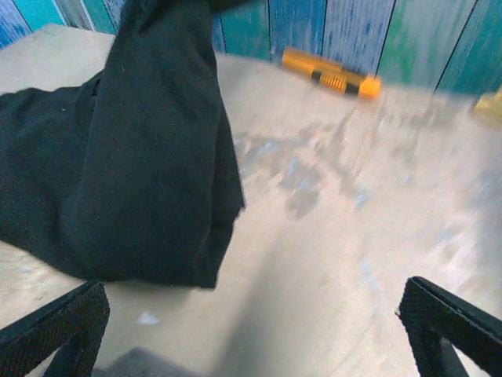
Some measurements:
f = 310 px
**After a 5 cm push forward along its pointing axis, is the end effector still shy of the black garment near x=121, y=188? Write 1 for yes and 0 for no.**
1

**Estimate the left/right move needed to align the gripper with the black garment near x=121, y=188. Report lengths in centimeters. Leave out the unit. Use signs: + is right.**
-7.5

